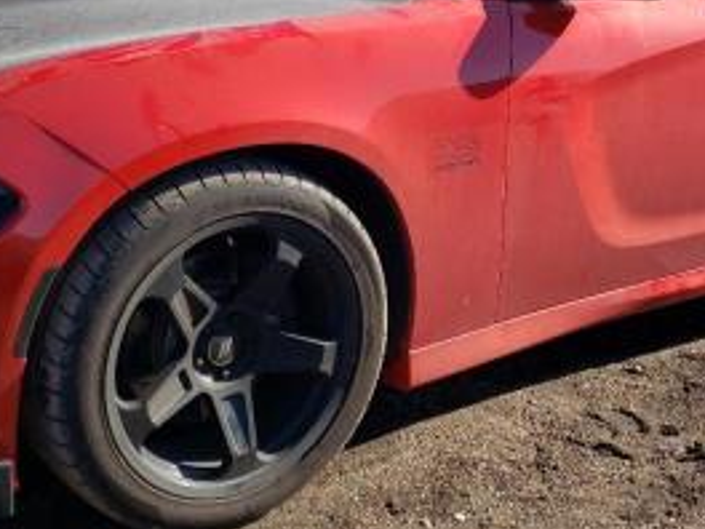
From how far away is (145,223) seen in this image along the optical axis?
257 cm

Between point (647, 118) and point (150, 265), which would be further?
point (647, 118)

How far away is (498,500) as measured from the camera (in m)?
3.10

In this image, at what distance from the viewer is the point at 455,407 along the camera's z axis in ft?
11.8

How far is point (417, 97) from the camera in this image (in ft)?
9.63

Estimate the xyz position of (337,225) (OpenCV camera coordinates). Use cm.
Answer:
(-3, -8, 285)

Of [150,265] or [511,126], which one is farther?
[511,126]

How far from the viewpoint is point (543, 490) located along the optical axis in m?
3.16

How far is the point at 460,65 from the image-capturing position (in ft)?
9.88

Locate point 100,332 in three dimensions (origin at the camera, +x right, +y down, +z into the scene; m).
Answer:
(-0.48, 0.13, 2.57)

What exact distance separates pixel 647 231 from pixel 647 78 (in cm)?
41

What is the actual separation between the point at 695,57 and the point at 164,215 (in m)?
1.58

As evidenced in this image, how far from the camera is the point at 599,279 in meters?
3.44

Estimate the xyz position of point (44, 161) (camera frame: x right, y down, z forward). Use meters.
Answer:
(-0.56, -0.19, 2.46)

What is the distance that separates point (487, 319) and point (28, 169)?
1.25 meters

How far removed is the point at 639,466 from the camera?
3295 millimetres

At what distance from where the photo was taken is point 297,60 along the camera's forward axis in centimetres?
279

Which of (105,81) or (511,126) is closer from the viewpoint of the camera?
(105,81)

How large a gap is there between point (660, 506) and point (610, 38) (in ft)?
3.70

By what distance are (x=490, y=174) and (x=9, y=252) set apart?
116cm

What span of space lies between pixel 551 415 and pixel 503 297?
1.53 feet
